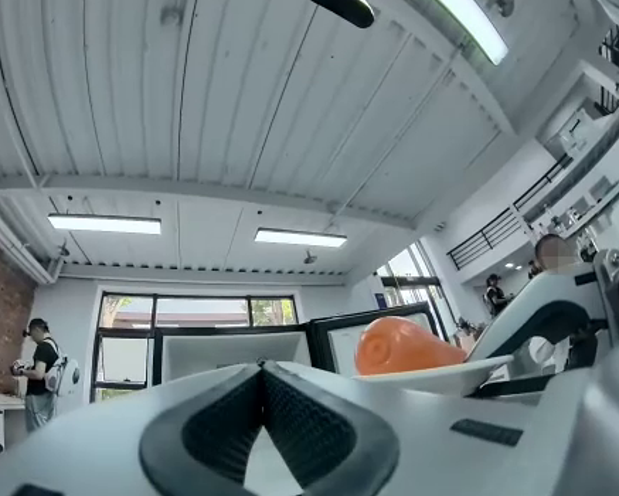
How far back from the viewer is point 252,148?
1774 millimetres

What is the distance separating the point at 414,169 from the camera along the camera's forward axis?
8.286 feet

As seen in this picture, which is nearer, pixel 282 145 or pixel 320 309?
pixel 282 145

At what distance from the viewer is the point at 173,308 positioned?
116.73 inches

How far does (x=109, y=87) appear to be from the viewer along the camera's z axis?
89.1 centimetres

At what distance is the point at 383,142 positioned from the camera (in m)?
2.110

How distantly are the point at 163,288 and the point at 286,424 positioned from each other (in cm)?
374.9

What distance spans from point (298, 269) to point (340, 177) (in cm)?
220.2

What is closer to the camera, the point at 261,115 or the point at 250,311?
the point at 261,115

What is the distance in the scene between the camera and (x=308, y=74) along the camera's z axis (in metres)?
1.398

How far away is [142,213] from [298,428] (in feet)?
8.590

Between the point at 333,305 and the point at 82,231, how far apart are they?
448.9cm

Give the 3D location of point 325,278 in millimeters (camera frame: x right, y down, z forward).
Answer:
(334, 630, 4486)

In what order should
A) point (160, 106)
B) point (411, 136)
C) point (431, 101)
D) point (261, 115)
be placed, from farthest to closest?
point (411, 136) > point (431, 101) > point (261, 115) > point (160, 106)

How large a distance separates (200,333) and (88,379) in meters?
3.429

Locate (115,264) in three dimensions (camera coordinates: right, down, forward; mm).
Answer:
(-2981, 220, 2457)

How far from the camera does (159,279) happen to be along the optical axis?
2.787 metres

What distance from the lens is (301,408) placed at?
0.076 m

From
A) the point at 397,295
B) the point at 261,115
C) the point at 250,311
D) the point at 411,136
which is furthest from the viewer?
the point at 397,295

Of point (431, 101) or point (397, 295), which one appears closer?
point (431, 101)

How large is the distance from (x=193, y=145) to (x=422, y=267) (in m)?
7.765

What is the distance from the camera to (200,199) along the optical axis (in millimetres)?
1797

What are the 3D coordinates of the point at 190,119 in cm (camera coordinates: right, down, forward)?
(-87.5, -103.4, 137.0)
